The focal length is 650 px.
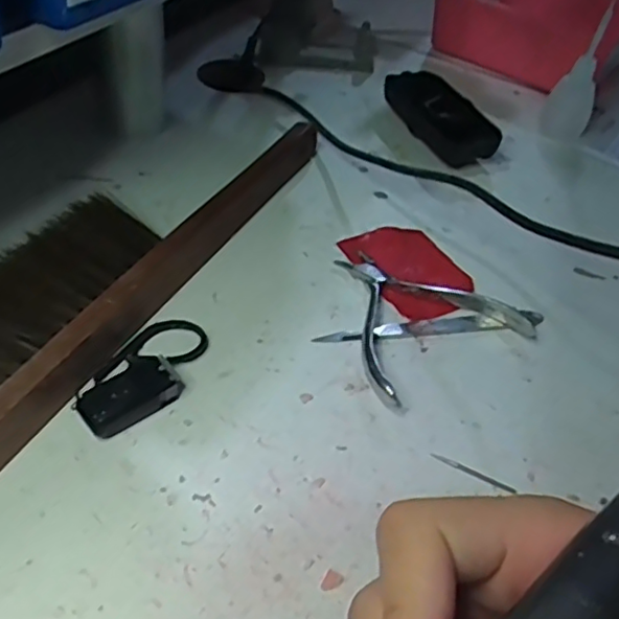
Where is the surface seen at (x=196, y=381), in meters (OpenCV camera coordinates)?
(-0.058, 0.037, 0.334)

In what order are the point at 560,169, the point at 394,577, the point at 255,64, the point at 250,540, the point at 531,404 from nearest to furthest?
the point at 394,577, the point at 250,540, the point at 531,404, the point at 560,169, the point at 255,64

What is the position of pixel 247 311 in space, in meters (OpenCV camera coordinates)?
(-0.036, 0.001, 0.374)

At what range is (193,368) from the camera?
339 mm

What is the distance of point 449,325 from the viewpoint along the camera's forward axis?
37.8 cm

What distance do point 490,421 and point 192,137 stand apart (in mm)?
317

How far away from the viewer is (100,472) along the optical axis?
0.295m

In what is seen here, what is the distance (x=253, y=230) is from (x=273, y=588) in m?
0.237

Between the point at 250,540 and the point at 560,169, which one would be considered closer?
the point at 250,540

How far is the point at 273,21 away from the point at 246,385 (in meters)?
0.406

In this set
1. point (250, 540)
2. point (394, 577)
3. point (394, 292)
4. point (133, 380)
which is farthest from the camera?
point (394, 292)

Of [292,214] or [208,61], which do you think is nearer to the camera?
[292,214]

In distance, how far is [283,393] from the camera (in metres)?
0.334

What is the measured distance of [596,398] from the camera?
0.352m

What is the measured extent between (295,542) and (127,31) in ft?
1.140

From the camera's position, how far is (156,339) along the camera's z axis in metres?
0.349

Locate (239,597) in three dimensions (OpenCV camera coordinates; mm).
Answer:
(-28, 115, 261)

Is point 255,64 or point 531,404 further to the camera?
point 255,64

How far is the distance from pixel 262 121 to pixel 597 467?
0.355 meters

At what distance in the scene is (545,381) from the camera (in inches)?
14.17

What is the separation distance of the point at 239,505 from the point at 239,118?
34.3 cm

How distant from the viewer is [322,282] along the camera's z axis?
39.7cm

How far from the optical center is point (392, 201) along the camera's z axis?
1.545 ft
